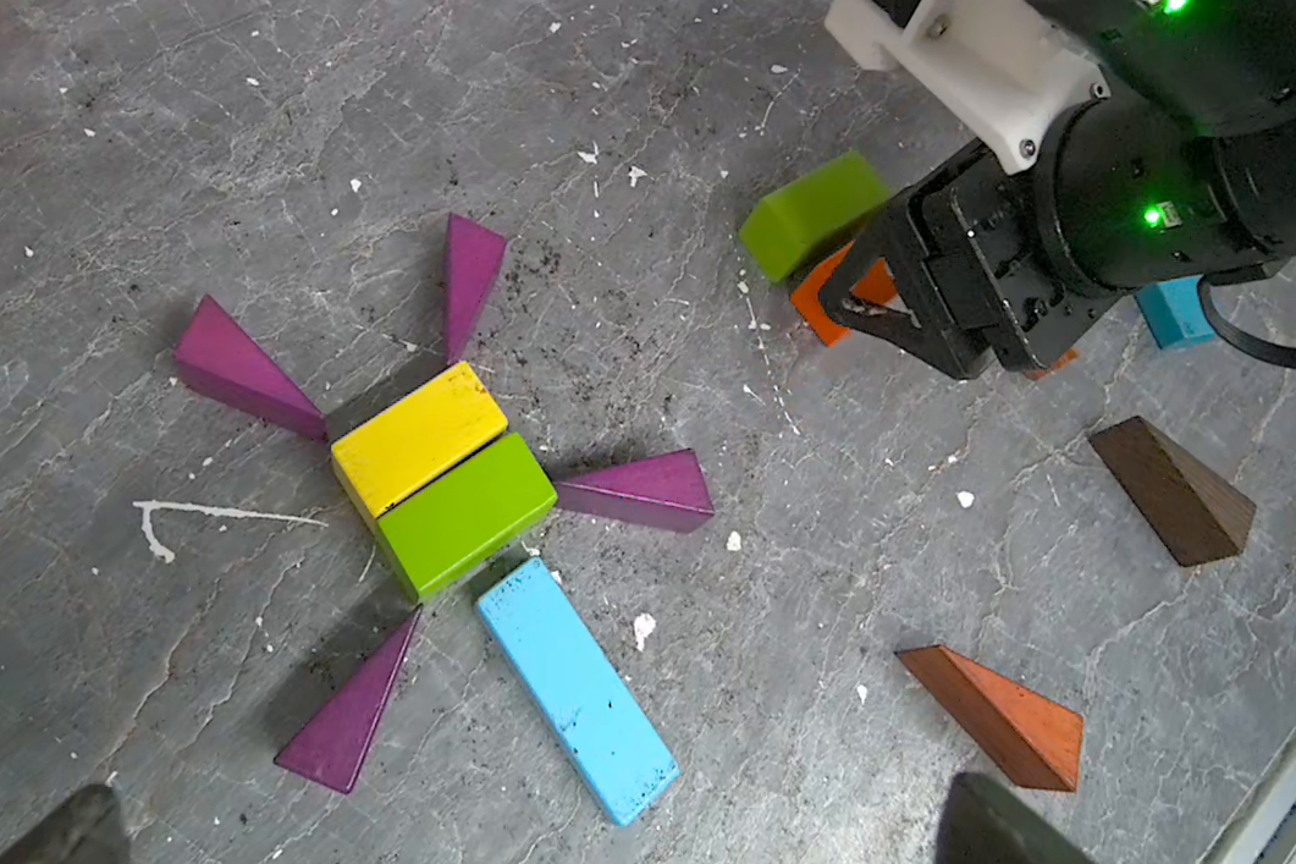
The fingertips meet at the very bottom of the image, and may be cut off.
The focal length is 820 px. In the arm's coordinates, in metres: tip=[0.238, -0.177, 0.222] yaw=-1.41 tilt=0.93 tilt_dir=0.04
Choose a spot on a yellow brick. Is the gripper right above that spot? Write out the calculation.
Yellow brick: pixel (442, 423)
Where the gripper would land: (435, 813)
Gap right in the picture ≈ -0.005 m
Gap up in the picture ≈ 0.120 m
Picture right, in the arm's axes = (cos(yaw), sin(yaw)) = (cos(-1.41), sin(-1.41)) = (0.160, -0.987)
Picture up, in the arm's axes = (-sin(yaw), cos(yaw)) = (0.987, 0.160)
Move = gap right × picture right + gap up × picture up = -0.005 × (0.160, -0.987) + 0.120 × (0.987, 0.160) = (0.118, 0.024) m
New position = tip + move = (0.238, -0.177) + (0.118, 0.024) = (0.356, -0.153) m
Length of the move = √(0.118² + 0.024²) = 0.120 m
Lined up (within 0.02 m)? 0.120 ≥ 0.02, so no
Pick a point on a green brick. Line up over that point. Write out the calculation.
Green brick: pixel (491, 500)
Where the gripper would land: (435, 813)
Gap right in the picture ≈ 0.014 m
Gap up in the picture ≈ 0.094 m
Picture right, in the arm's axes = (cos(yaw), sin(yaw)) = (cos(-1.41), sin(-1.41)) = (0.160, -0.987)
Picture up, in the arm's axes = (-sin(yaw), cos(yaw)) = (0.987, 0.160)
Move = gap right × picture right + gap up × picture up = 0.014 × (0.160, -0.987) + 0.094 × (0.987, 0.160) = (0.095, 0.001) m
New position = tip + move = (0.238, -0.177) + (0.095, 0.001) = (0.333, -0.176) m
Length of the move = √(0.095² + 0.001²) = 0.095 m
Lined up to begin with (within 0.02 m)? 0.095 ≥ 0.02, so no
